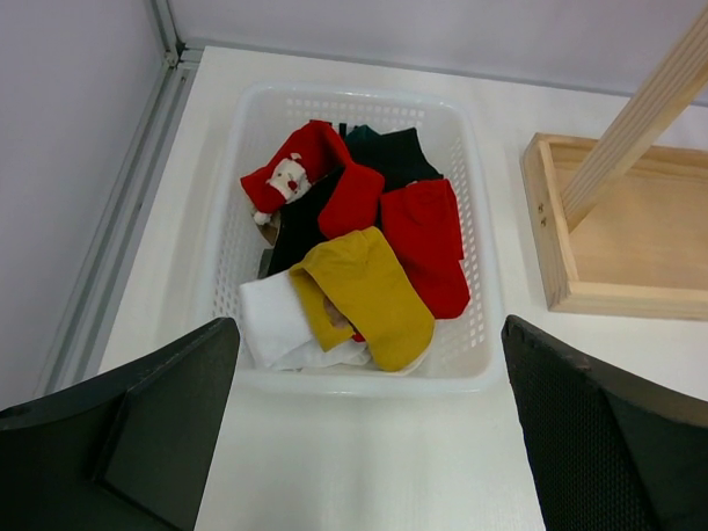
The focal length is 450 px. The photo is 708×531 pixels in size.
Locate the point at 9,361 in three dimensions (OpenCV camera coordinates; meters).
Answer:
(-0.324, 0.090, 0.428)

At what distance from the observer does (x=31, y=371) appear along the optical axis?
1.499 ft

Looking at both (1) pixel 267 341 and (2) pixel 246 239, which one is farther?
(2) pixel 246 239

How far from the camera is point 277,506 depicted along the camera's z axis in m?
0.40

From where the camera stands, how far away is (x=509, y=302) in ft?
1.72

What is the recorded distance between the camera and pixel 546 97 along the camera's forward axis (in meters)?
0.71

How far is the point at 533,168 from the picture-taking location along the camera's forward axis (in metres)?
0.59

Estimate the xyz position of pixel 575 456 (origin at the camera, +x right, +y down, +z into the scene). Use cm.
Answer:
(4.7, 4.1, 9.5)

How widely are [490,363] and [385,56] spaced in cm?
54.9

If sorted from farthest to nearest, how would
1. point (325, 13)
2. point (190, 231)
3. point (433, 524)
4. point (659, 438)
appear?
1. point (325, 13)
2. point (190, 231)
3. point (433, 524)
4. point (659, 438)

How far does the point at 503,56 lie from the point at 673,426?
2.508 ft

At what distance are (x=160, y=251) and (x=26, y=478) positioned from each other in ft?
1.62

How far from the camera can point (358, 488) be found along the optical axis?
41.4cm

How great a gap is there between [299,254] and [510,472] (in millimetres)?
295

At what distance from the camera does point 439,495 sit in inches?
16.37

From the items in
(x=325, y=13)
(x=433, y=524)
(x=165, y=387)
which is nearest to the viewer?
(x=165, y=387)

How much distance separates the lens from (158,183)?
0.57m

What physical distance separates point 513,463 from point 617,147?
0.33 m

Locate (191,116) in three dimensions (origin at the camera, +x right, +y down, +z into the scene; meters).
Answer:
(-0.223, -0.205, 0.625)

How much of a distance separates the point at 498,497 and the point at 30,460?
0.44 m

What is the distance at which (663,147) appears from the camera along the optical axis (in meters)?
0.60

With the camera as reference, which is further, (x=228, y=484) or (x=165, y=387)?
(x=228, y=484)

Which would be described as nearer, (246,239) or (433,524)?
(433,524)
